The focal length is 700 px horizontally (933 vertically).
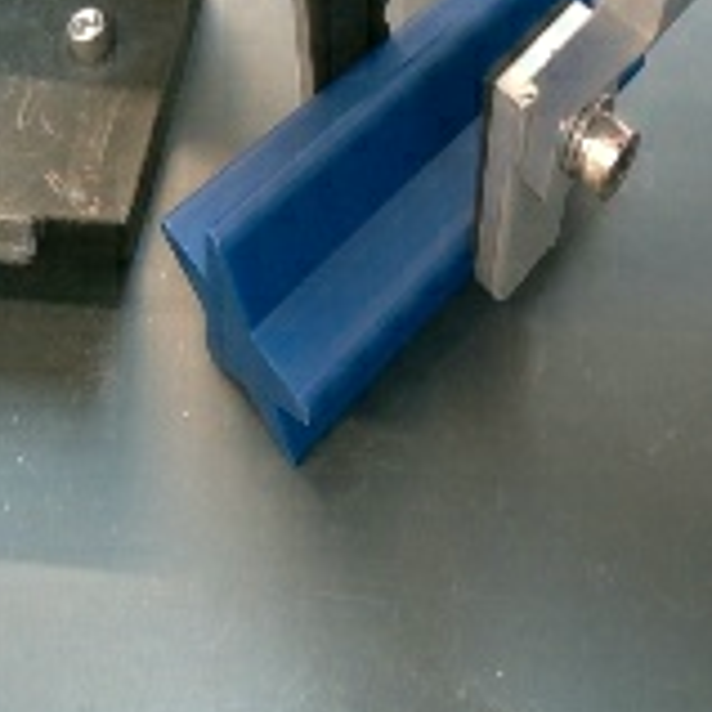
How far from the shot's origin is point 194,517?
0.138 meters

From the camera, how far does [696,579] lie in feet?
0.425

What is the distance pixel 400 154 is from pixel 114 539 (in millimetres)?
78

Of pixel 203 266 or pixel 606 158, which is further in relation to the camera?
pixel 203 266

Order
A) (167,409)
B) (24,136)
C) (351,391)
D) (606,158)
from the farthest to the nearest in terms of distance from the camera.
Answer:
(24,136), (167,409), (351,391), (606,158)

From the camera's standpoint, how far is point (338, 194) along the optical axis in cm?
12.7

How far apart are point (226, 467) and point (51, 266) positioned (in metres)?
0.059

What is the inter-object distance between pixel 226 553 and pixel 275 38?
0.113 metres

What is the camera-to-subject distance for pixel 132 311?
158 millimetres

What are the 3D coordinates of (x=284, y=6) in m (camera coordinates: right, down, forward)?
(-0.021, -0.077, 0.202)

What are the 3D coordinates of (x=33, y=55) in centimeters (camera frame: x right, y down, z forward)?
(-8.4, -5.9, 18.3)

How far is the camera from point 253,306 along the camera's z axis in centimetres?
12.1

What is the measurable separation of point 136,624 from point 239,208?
0.196 feet

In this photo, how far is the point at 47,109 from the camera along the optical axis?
175 millimetres

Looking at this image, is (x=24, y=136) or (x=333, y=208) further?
(x=24, y=136)

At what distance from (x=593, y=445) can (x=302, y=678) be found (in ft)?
0.218

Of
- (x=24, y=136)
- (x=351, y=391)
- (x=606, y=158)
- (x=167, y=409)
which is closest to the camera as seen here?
(x=606, y=158)

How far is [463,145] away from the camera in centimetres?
14.2

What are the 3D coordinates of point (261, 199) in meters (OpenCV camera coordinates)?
(-0.016, -0.020, 0.118)

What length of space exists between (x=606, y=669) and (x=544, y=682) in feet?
0.038

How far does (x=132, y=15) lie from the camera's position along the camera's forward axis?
19.0cm

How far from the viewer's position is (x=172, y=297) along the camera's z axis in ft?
0.522

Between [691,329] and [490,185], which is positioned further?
[691,329]
